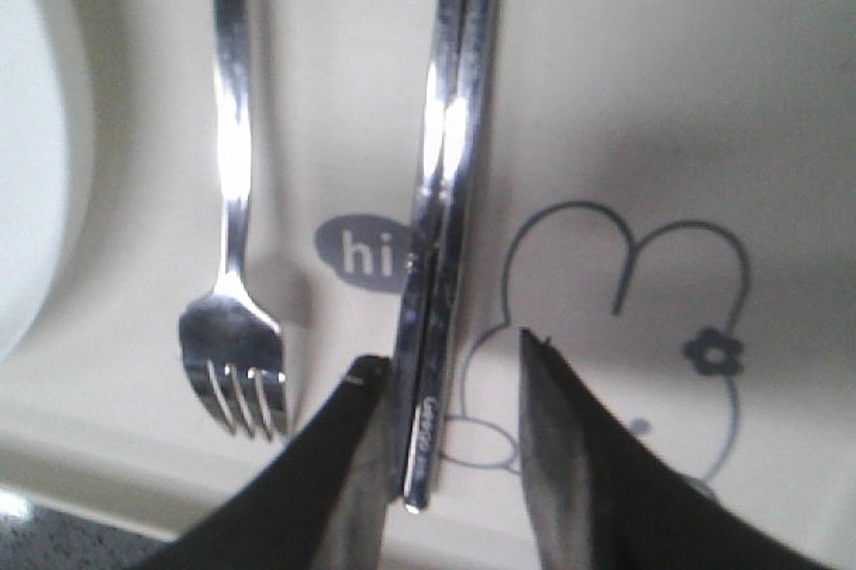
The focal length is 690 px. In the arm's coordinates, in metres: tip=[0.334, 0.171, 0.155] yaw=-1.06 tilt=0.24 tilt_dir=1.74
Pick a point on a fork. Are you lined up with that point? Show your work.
Fork: pixel (233, 351)
Where the gripper would land: (497, 318)
Gap right in the picture ≈ -0.053 m
Gap up in the picture ≈ -0.003 m
Picture right, in the arm's axes = (cos(yaw), sin(yaw)) = (cos(-1.06), sin(-1.06)) = (0.489, -0.872)
Picture up, in the arm's axes = (-sin(yaw), cos(yaw)) = (0.872, 0.489)
Move = gap right · picture right + gap up · picture up = -0.053 · (0.489, -0.872) + (-0.003) · (0.872, 0.489) = (-0.029, 0.045) m
New position = tip + move = (0.334, 0.171) + (-0.029, 0.045) = (0.305, 0.216) m
Distance to move = √((-0.029)² + 0.045²) = 0.054 m
Lined up (within 0.02 m)? 0.054 ≥ 0.02, so no
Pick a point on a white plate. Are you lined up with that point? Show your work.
White plate: pixel (45, 120)
Where the gripper would land: (497, 318)
Gap right in the picture ≈ -0.092 m
Gap up in the picture ≈ 0.044 m
Picture right, in the arm's axes = (cos(yaw), sin(yaw)) = (cos(-1.06), sin(-1.06)) = (0.489, -0.872)
Picture up, in the arm's axes = (-sin(yaw), cos(yaw)) = (0.872, 0.489)
Move = gap right · picture right + gap up · picture up = -0.092 · (0.489, -0.872) + 0.044 · (0.872, 0.489) = (-0.007, 0.102) m
New position = tip + move = (0.334, 0.171) + (-0.007, 0.102) = (0.327, 0.273) m
Distance to move = √((-0.007)² + 0.102²) = 0.102 m
Lined up (within 0.02 m)? 0.102 ≥ 0.02, so no
